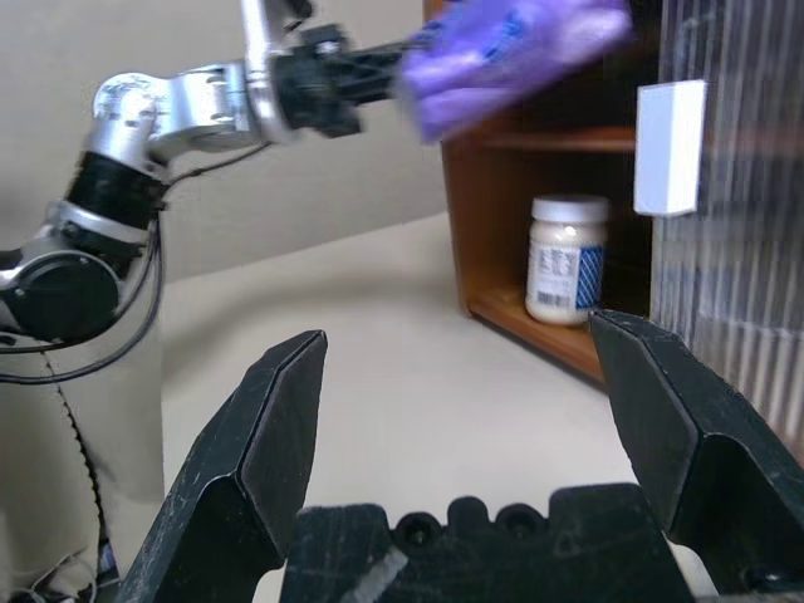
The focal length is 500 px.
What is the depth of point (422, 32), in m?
0.303
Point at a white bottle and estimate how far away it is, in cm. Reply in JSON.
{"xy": [568, 233], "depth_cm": 35.9}
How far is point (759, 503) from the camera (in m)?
0.061
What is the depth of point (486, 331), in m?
0.437
